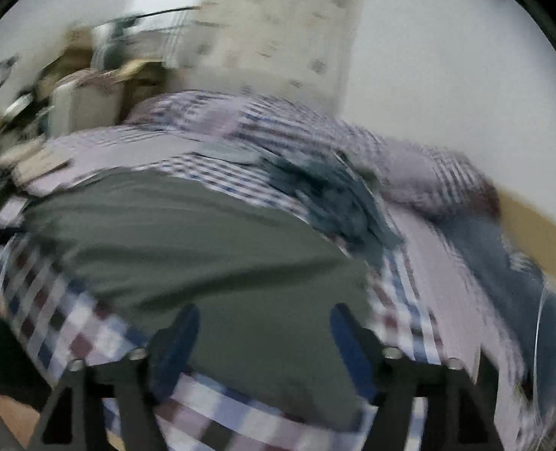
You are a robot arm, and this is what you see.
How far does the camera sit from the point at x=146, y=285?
7.2 inches.

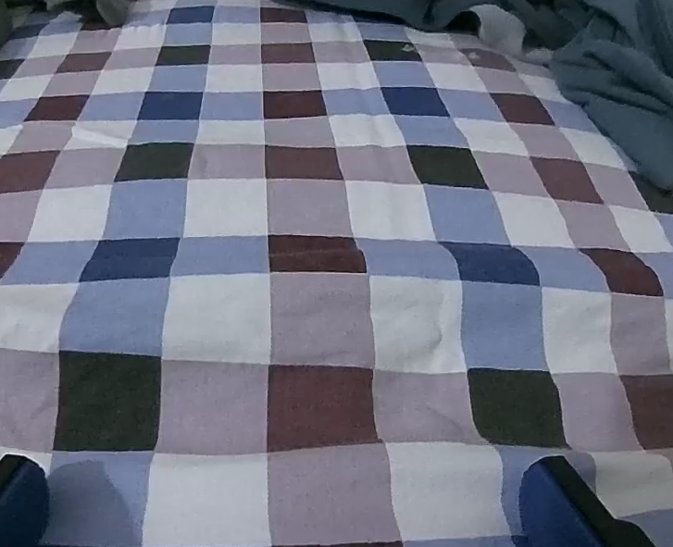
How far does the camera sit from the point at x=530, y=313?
5.9 inches.

